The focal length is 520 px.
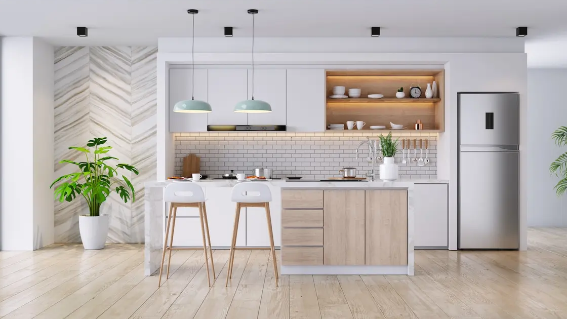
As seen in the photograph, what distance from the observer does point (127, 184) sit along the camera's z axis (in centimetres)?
685

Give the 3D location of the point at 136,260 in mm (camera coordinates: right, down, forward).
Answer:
(-1641, 1131, 5808)

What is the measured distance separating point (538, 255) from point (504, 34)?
106 inches

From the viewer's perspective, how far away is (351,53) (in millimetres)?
6523

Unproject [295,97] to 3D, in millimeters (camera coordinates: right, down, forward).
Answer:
(155, -800, 6724)

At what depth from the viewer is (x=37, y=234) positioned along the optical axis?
21.7 ft

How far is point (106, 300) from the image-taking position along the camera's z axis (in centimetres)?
411

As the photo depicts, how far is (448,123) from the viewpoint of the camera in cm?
653

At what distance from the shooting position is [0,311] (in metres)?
3.81

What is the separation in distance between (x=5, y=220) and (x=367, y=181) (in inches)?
178

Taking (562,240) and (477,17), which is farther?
(562,240)

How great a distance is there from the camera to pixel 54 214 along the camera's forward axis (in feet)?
23.2

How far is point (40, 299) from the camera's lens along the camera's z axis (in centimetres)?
415

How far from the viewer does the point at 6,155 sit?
6469mm

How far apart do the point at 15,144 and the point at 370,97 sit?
4532 millimetres

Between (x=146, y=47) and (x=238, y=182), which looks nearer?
(x=238, y=182)

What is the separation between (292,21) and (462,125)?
253cm

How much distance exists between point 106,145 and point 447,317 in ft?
17.0

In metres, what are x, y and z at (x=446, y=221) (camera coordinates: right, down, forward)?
(2.05, 0.78, 6.48)

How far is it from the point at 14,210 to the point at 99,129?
4.83ft

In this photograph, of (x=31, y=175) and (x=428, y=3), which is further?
(x=31, y=175)
